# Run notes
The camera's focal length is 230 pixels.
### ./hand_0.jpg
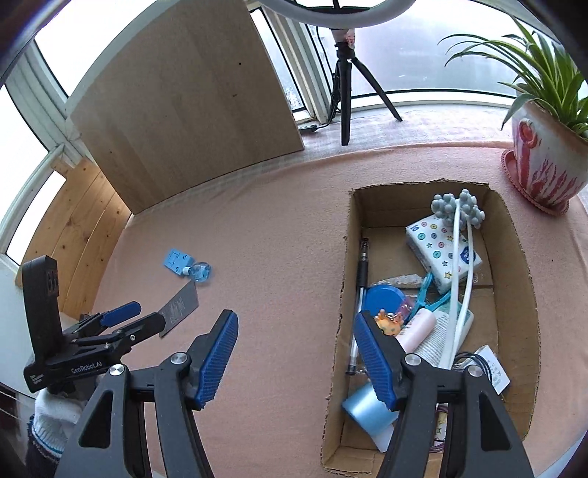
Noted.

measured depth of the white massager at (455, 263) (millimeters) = 151
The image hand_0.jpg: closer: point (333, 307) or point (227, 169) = point (333, 307)
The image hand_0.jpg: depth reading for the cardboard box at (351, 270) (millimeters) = 199
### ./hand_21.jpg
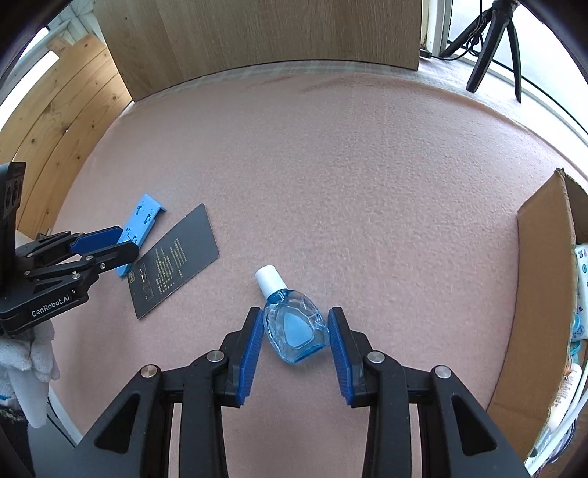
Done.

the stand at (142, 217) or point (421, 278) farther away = stand at (142, 217)
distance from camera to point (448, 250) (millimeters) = 124
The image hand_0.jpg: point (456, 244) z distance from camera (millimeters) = 154
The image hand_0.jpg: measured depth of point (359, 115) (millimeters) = 419
